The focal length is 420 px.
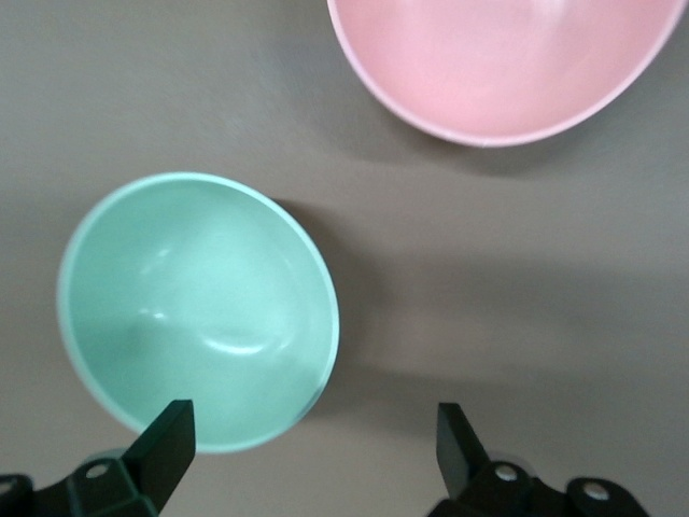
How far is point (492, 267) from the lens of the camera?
0.229m

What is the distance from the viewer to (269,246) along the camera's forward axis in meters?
0.223

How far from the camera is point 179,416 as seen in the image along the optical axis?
13.7 cm

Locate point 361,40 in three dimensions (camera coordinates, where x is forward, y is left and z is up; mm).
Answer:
(176, -6, 94)

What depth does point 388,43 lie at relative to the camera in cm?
19.1

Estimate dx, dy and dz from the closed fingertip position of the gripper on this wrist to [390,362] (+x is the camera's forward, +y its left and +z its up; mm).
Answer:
(81, -36, 0)

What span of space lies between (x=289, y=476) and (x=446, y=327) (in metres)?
0.140

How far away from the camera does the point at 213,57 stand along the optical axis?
8.76 inches

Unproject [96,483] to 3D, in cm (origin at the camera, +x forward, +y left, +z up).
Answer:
(10.0, 6.1, -5.4)

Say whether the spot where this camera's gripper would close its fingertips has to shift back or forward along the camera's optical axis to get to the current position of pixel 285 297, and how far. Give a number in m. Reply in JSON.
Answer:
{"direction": "forward", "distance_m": 0.070}

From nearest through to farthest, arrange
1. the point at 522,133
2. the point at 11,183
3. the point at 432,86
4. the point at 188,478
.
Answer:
1. the point at 522,133
2. the point at 432,86
3. the point at 11,183
4. the point at 188,478

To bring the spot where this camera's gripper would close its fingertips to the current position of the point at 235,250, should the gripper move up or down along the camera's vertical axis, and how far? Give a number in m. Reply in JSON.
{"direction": "up", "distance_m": 0.065}

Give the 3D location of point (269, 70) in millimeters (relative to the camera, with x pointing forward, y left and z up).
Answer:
(221, 41, 101)

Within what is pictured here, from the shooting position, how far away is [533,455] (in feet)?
0.808

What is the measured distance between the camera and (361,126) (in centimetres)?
22.1

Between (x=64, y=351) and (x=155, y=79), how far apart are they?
18.0 centimetres

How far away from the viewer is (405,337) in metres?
0.241

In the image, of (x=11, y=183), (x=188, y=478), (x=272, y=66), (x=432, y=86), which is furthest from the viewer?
(x=188, y=478)

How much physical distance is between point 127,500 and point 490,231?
19.7 cm

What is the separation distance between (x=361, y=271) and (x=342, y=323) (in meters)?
0.033

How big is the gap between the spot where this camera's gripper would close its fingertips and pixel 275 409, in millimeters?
57

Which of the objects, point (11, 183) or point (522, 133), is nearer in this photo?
point (522, 133)

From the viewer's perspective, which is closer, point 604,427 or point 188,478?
point 604,427

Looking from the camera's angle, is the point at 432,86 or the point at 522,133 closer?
the point at 522,133

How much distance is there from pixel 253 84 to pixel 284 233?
3.32 inches

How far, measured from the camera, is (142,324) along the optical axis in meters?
0.227
